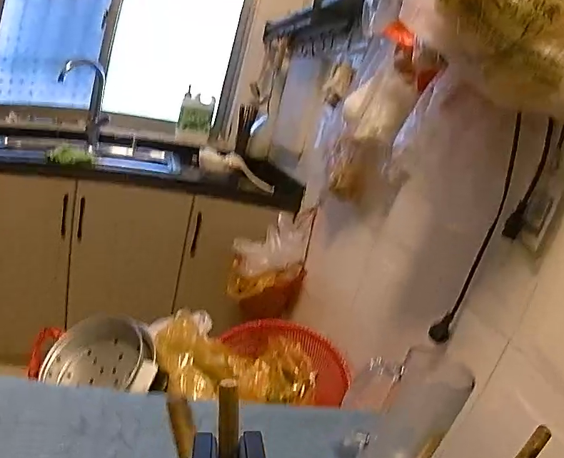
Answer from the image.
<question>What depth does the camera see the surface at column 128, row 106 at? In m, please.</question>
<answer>Along the camera's viewing axis, the surface at column 128, row 106 is 1.819 metres out.</answer>
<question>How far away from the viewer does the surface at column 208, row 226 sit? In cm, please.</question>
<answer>Relative to the camera, the surface at column 208, row 226 sits at a depth of 138.3 centimetres.</answer>
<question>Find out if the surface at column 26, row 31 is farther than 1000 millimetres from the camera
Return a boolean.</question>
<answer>True</answer>
